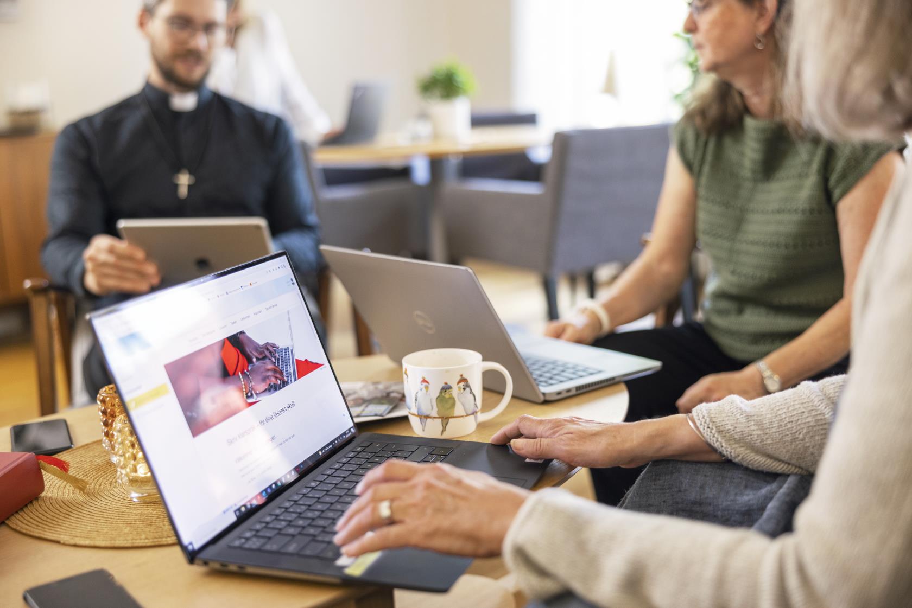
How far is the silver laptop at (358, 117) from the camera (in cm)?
385.0
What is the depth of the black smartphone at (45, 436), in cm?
114.8
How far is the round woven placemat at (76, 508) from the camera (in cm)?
90.6
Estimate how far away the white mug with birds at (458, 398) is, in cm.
104.8
